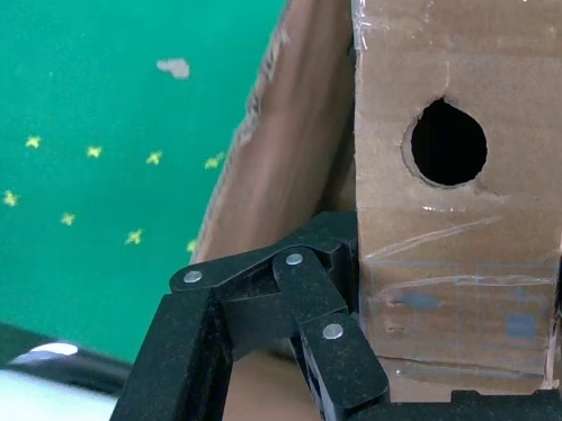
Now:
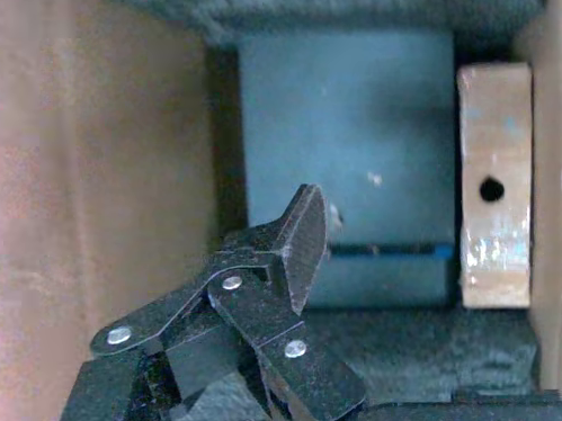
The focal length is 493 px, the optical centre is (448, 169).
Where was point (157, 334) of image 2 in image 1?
on the gripper
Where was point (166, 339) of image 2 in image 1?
on the gripper
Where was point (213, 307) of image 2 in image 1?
on the gripper
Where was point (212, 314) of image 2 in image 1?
on the gripper
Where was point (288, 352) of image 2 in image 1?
on the gripper
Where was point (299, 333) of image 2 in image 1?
on the gripper
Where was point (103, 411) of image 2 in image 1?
on the gripper
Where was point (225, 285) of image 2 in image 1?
on the gripper
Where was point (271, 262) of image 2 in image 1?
on the gripper
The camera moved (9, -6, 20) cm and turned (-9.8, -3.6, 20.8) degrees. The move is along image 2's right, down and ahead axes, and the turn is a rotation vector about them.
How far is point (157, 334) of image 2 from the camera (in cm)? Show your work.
Match in image 1: it moves with the camera, so can't triangulate
Depth by eye: about 8.7 cm
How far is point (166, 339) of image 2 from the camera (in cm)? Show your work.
Match in image 1: it moves with the camera, so can't triangulate
Depth by eye: about 8.9 cm
